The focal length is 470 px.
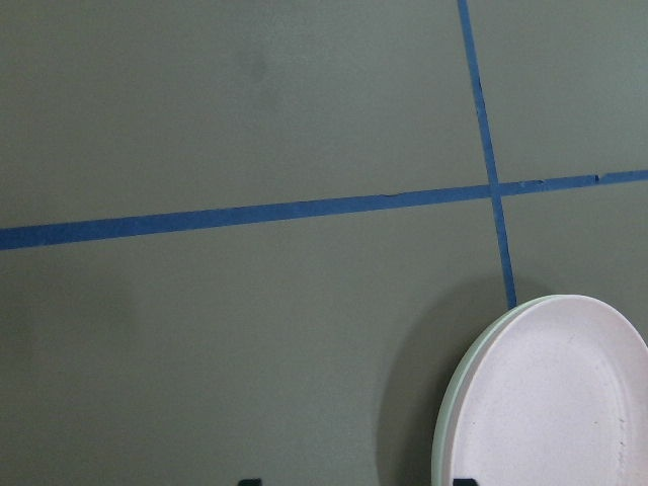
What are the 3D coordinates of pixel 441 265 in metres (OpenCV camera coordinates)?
(0.082, 0.014, 0.330)

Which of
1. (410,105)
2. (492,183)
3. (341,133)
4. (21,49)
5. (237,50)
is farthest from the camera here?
(492,183)

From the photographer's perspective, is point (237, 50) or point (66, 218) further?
point (237, 50)

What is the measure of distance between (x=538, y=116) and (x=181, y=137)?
11.31 inches

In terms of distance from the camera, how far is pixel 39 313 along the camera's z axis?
224mm

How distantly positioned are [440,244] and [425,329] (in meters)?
0.060

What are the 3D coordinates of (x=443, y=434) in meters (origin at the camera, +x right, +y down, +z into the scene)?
(0.072, 0.114, 0.284)

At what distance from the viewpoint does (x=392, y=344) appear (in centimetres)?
30.7

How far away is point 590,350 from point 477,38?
0.839 feet

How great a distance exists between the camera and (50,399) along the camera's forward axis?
22.3cm

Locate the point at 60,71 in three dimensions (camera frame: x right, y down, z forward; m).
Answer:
(-0.133, -0.088, 0.236)

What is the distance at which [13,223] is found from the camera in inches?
8.75

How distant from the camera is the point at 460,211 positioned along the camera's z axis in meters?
0.342

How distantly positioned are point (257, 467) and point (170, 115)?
200 millimetres

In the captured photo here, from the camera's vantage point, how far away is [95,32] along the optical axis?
244mm

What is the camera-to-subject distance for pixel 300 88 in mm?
293

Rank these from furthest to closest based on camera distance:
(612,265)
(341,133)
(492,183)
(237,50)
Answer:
1. (612,265)
2. (492,183)
3. (341,133)
4. (237,50)

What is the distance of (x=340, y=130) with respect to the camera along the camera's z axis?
30.3 centimetres

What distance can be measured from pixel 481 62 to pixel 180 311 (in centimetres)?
28.7

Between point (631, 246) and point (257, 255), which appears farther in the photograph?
point (631, 246)

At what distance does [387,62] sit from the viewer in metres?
0.324

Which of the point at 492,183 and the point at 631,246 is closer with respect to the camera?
the point at 492,183

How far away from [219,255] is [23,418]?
0.119m
